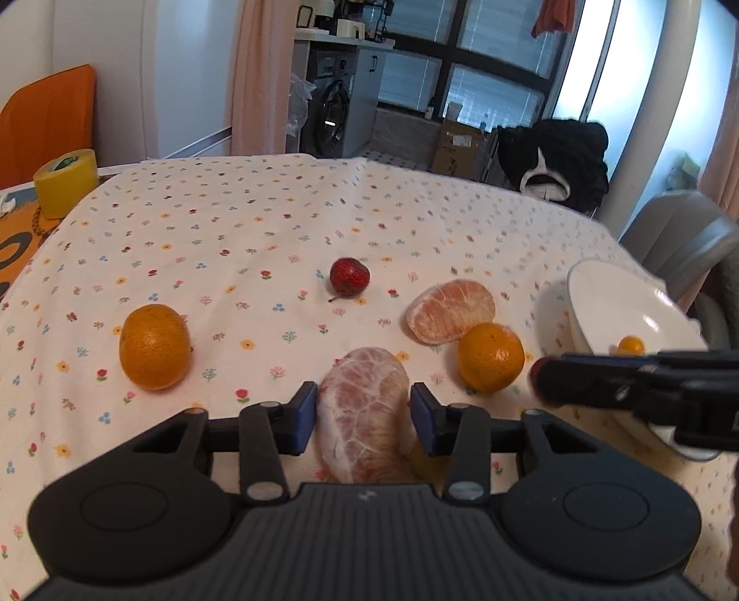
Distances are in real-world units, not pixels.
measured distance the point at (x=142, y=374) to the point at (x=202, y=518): 115 millimeters
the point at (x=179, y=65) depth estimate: 584 millimeters
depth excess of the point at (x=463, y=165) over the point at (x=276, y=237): 1922 millimeters
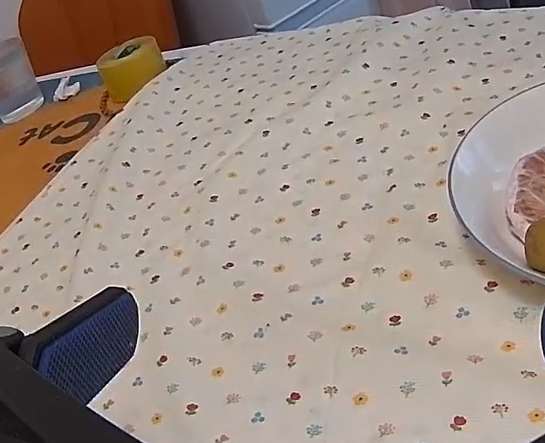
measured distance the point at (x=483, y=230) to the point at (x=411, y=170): 119 millimeters
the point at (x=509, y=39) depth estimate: 546 millimeters
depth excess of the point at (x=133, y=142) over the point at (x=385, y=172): 150 millimeters
